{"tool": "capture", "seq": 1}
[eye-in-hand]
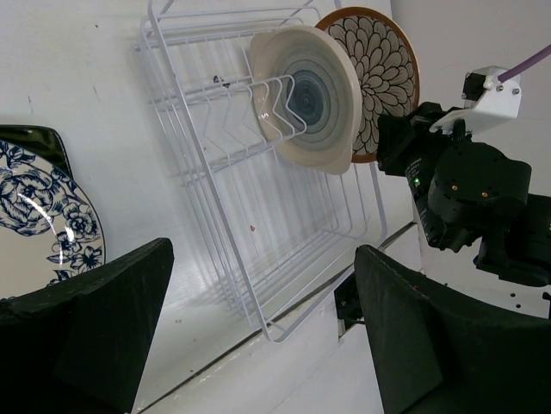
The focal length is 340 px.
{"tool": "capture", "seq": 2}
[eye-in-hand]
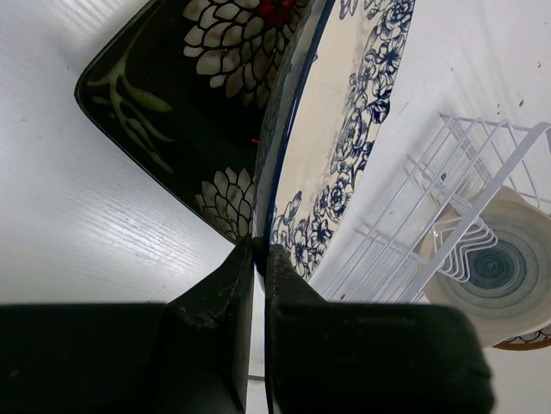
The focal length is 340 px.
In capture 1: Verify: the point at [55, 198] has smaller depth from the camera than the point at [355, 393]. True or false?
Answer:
True
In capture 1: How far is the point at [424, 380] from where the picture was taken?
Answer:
79 millimeters
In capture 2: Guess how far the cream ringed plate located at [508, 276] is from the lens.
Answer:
432 millimeters
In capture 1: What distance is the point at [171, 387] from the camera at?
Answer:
444 millimeters
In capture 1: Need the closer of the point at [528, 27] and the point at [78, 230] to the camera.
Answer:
The point at [78, 230]
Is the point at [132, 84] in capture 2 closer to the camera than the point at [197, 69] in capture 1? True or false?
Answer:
True
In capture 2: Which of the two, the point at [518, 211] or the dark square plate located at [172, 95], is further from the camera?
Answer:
The point at [518, 211]
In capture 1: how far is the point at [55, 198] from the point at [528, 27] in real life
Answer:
855 millimeters
